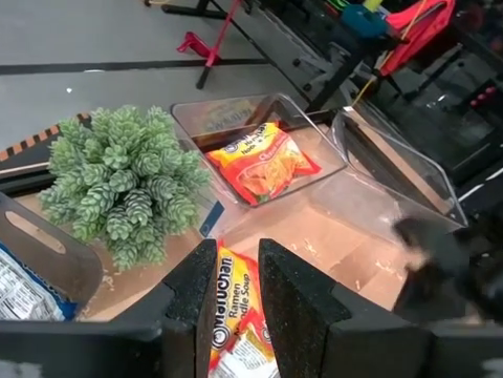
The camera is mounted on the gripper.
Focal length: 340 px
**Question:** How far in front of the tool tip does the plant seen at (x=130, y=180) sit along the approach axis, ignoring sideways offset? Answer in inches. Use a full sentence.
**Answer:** Along the tool axis, the plant seen at (x=130, y=180) sits beyond the tool tip by 6.6 in.

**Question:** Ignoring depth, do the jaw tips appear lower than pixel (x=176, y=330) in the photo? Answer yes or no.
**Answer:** No.

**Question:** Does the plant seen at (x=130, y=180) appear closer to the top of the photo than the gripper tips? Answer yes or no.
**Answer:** Yes.

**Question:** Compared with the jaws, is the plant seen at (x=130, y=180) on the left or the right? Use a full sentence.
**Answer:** The side of the gripper that the plant seen at (x=130, y=180) is on is the left.

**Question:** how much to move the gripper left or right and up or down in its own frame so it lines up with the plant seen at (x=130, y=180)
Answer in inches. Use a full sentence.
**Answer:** To line the gripper up with the plant seen at (x=130, y=180) in its own frame, it should move 2.8 in to the left and 1.2 in down.

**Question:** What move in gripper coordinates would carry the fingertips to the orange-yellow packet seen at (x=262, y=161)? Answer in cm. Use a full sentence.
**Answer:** Measured from the fingertips in the end effector's frame, the orange-yellow packet seen at (x=262, y=161) lies 7.5 cm to the right, 7.3 cm down and 39.5 cm forward.

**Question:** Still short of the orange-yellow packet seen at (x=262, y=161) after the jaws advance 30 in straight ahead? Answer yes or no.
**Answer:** no

